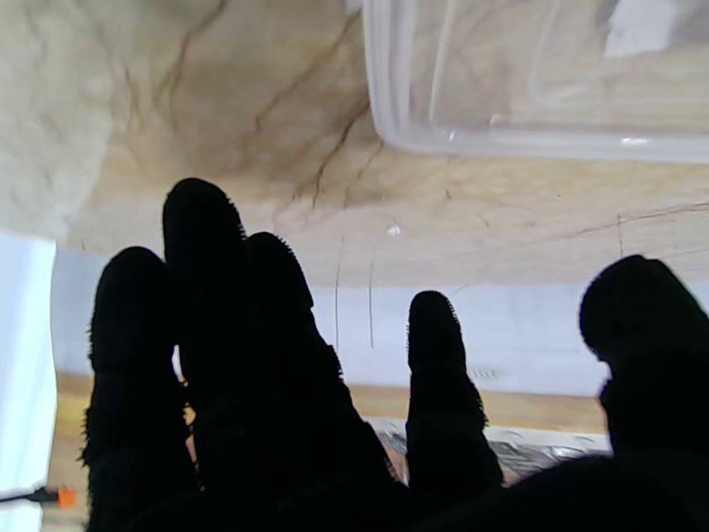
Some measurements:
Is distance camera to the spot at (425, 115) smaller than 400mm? yes
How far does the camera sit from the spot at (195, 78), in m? It's roughly 0.138m from the lens.
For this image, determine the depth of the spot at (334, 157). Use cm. It's roughly 19.1cm from the lens.
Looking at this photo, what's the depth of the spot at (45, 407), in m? The depth is 0.590m.
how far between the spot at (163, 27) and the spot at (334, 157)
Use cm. The distance is about 9.1cm.
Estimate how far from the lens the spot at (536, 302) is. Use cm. It's 48.8cm away.
